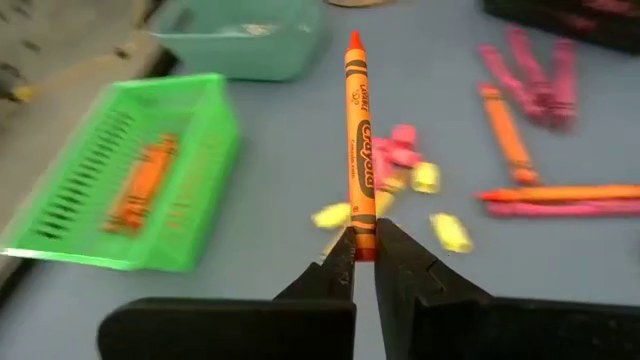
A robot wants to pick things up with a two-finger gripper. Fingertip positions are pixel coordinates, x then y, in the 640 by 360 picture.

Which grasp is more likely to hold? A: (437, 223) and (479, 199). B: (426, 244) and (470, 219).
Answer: B

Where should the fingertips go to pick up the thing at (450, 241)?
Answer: [[419, 245], [478, 220]]

